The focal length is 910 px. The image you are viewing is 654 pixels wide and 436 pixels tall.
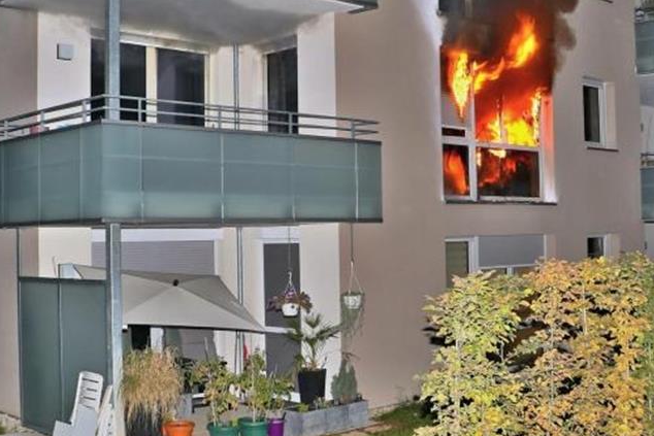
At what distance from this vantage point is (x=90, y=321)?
41.3 feet

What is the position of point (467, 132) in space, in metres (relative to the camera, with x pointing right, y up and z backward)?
(2.65, 1.61, -16.95)

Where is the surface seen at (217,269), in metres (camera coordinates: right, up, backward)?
(-2.00, -0.94, -17.00)

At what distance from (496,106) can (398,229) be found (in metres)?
3.77

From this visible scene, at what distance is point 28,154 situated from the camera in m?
13.0

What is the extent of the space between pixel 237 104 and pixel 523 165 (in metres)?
5.77

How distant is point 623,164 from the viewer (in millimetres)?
20072

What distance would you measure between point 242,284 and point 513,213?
526 cm

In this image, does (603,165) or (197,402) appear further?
(603,165)

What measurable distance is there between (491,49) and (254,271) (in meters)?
6.14

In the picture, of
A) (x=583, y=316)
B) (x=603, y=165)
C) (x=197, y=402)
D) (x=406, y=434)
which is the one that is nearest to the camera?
(x=583, y=316)

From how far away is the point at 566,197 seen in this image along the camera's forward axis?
728 inches

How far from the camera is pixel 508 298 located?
7710 millimetres

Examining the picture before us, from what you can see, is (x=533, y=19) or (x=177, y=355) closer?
(x=177, y=355)

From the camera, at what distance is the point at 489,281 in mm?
7972

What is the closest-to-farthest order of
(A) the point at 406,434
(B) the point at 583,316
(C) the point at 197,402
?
(B) the point at 583,316 < (A) the point at 406,434 < (C) the point at 197,402

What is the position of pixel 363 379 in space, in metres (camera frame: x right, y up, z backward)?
(0.60, -2.65, -14.92)

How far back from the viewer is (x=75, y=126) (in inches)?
469

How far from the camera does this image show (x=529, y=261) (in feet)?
58.4

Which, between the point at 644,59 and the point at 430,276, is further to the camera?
the point at 644,59

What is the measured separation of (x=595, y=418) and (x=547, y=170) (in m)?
10.4

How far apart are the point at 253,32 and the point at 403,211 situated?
407 centimetres

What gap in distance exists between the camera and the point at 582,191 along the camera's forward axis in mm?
18890
